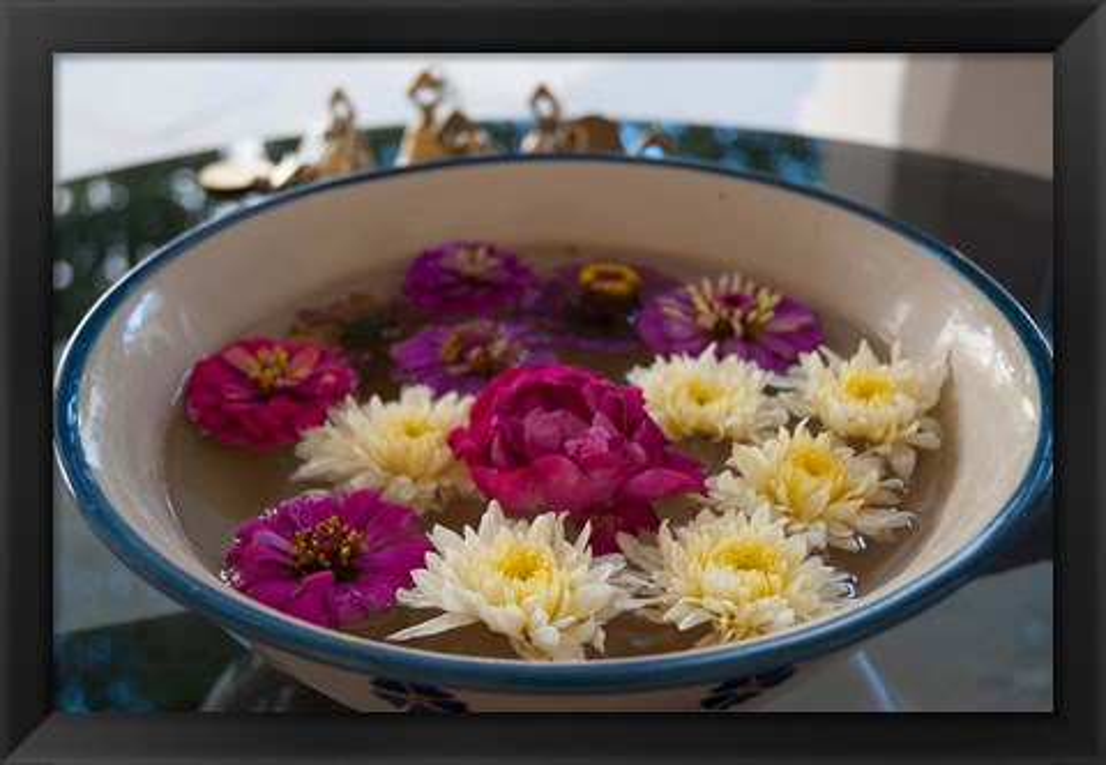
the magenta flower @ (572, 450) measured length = 9 cm
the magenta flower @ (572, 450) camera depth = 79 cm
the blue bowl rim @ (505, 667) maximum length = 30 cm
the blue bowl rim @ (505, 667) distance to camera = 66 cm
